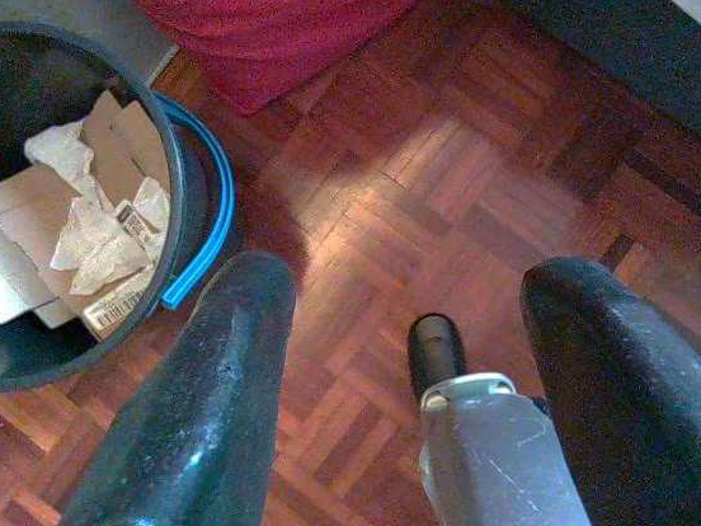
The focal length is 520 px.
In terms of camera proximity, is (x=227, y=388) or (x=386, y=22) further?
(x=386, y=22)

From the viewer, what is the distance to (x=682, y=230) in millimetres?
631

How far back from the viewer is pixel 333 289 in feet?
2.188

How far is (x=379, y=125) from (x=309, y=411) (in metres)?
0.384

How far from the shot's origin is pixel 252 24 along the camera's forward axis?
0.510m

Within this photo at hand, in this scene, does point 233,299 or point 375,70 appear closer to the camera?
point 233,299

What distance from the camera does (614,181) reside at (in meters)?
0.640

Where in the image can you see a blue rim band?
(226, 201)

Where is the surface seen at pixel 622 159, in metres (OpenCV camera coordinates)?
(0.352, -0.134, 0.640)

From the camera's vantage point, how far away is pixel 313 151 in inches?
26.50

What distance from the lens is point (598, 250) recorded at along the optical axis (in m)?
0.637

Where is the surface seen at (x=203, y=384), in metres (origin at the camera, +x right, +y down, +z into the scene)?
(-0.018, 0.015, 0.062)

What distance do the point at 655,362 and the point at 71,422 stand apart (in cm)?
77.1

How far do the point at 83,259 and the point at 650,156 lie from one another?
2.264ft

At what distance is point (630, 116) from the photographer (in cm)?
63.9

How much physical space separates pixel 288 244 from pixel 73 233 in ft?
0.809

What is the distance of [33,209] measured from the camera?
0.549 meters

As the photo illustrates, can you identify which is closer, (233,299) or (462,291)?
(233,299)
